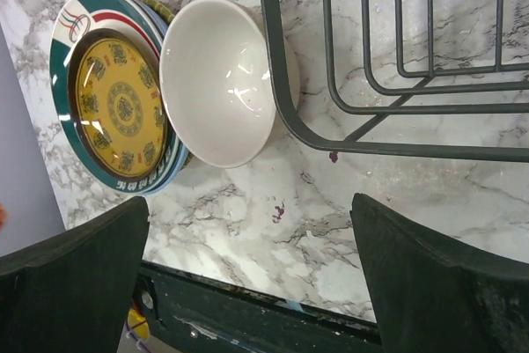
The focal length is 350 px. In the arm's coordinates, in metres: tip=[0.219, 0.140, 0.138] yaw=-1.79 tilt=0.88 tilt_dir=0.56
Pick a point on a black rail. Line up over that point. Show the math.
Black rail: at (244, 296)
Where the gripper would land: (370, 145)
Error right in the image ≈ -0.131 m
Error up in the image ≈ -0.194 m
Image right, in the arm's axes = (cos(yaw), sin(yaw)) = (cos(-1.79), sin(-1.79)) = (-0.217, -0.976)
Image up, in the arm's axes = (-sin(yaw), cos(yaw)) = (0.976, -0.217)
Move = error right · image right + error up · image up = -0.131 · (-0.217, -0.976) + (-0.194) · (0.976, -0.217) = (-0.161, 0.170) m
New position = tip + move = (0.219, 0.140) + (-0.161, 0.170) = (0.058, 0.310) m
Length of the move = √((-0.161)² + 0.170²) = 0.234 m
Lined up before the move (within 0.02 m)? 0.234 ≥ 0.02, so no
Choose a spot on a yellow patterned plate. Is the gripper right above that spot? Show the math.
Yellow patterned plate: at (120, 106)
Where the gripper would land: (370, 145)
Error right in the image ≈ -0.246 m
Error up in the image ≈ 0.011 m
Image right, in the arm's axes = (cos(yaw), sin(yaw)) = (cos(-1.79), sin(-1.79)) = (-0.217, -0.976)
Image up, in the arm's axes = (-sin(yaw), cos(yaw)) = (0.976, -0.217)
Move = error right · image right + error up · image up = -0.246 · (-0.217, -0.976) + 0.011 · (0.976, -0.217) = (0.064, 0.238) m
New position = tip + move = (0.219, 0.140) + (0.064, 0.238) = (0.283, 0.378) m
Length of the move = √(0.064² + 0.238²) = 0.246 m
Lined up (within 0.02 m)? 0.246 ≥ 0.02, so no
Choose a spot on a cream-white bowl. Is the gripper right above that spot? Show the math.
Cream-white bowl: at (217, 80)
Where the gripper would land: (370, 145)
Error right in the image ≈ -0.126 m
Error up in the image ≈ 0.040 m
Image right, in the arm's axes = (cos(yaw), sin(yaw)) = (cos(-1.79), sin(-1.79)) = (-0.217, -0.976)
Image up, in the arm's axes = (-sin(yaw), cos(yaw)) = (0.976, -0.217)
Move = error right · image right + error up · image up = -0.126 · (-0.217, -0.976) + 0.040 · (0.976, -0.217) = (0.066, 0.114) m
New position = tip + move = (0.219, 0.140) + (0.066, 0.114) = (0.285, 0.254) m
Length of the move = √(0.066² + 0.114²) = 0.132 m
Lined up (within 0.02 m)? 0.132 ≥ 0.02, so no
